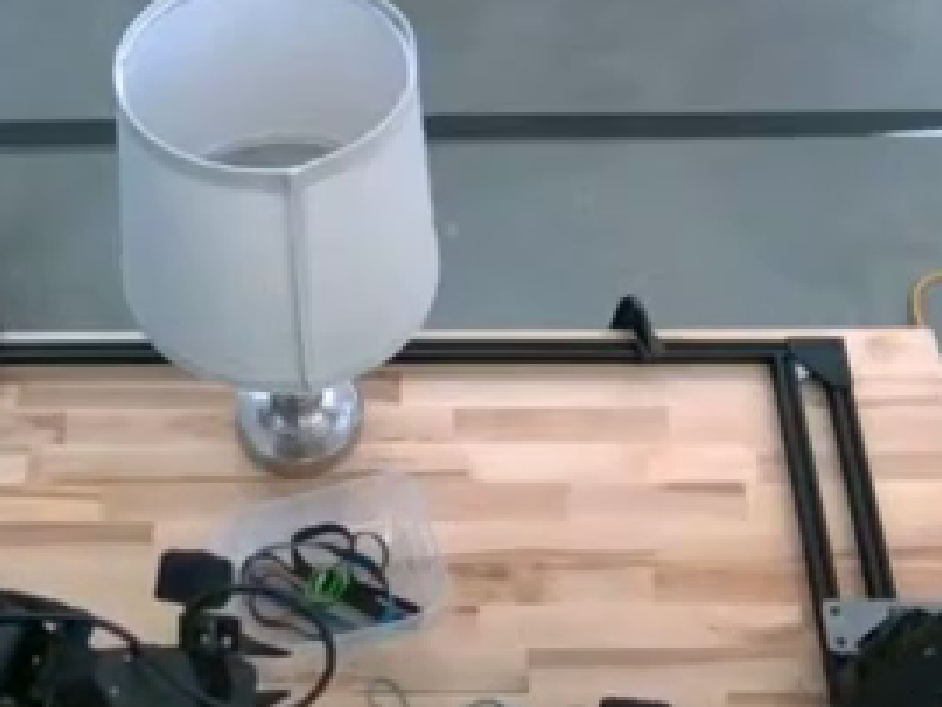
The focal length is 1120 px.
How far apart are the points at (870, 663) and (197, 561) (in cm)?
55.6
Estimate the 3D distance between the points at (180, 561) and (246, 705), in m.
0.127
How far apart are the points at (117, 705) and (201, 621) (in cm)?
15.8
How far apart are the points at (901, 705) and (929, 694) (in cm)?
1.7
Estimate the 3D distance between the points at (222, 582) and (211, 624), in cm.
4.0
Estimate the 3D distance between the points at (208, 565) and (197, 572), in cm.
0.9
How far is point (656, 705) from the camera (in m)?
0.882
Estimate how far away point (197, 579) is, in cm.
81.6
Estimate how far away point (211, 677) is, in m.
0.769
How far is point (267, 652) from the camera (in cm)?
87.3
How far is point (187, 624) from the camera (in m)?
0.836
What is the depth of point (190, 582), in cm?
82.2
